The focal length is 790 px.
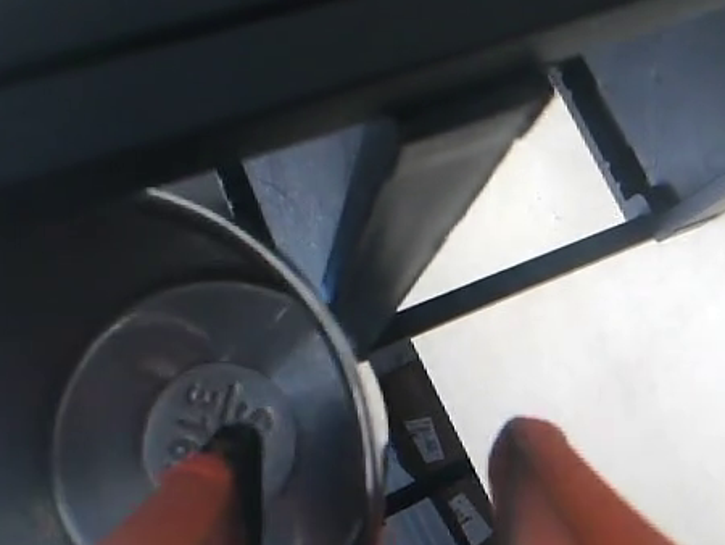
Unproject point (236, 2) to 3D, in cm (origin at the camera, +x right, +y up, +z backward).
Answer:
(-1.3, 2.8, -8.3)

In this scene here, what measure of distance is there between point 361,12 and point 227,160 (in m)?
0.02

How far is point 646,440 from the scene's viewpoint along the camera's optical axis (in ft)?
1.43

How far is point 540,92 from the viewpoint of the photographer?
9.8 cm

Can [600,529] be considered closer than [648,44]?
Yes

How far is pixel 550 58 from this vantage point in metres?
0.10

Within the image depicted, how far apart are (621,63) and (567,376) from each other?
0.24 m

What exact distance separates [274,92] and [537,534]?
0.06 m

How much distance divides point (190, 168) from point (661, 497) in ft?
1.39

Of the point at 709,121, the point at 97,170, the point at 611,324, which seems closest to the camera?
the point at 97,170

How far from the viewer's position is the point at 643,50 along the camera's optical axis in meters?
0.30

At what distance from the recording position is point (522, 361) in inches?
22.19

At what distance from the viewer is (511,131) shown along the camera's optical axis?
0.11 meters

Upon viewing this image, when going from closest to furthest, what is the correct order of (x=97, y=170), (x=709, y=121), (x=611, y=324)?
(x=97, y=170) < (x=709, y=121) < (x=611, y=324)

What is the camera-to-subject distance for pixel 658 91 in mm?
304

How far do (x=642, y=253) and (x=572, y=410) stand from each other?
0.561ft

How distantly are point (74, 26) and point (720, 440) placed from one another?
14.29 inches

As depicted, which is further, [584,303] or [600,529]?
[584,303]

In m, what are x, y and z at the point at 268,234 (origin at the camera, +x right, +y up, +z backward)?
(-0.035, 0.014, -0.299)

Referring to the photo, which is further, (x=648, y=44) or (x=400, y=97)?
(x=648, y=44)

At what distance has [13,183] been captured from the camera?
0.07m

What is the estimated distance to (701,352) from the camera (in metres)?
0.36

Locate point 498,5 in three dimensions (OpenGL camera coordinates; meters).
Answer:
(0.015, 0.030, -0.089)
